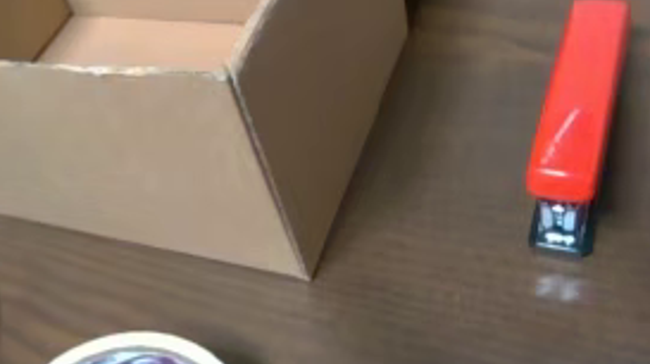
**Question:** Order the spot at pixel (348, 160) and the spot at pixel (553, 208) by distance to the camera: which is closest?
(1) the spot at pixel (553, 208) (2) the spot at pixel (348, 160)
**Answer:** 1

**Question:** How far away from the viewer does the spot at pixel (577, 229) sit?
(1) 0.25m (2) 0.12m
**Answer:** 1

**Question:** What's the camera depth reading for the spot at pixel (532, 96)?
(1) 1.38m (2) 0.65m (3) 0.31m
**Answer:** 3

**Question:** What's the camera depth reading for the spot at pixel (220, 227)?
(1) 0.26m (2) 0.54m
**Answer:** 1

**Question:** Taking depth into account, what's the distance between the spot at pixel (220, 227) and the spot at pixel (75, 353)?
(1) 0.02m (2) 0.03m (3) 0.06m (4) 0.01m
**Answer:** 3

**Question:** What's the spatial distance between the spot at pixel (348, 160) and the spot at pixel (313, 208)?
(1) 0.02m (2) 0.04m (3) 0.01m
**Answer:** 2

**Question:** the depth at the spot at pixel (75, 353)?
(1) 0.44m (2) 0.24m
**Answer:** 2

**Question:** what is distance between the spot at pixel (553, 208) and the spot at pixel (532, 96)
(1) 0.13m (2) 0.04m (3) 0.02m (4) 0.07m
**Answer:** 4

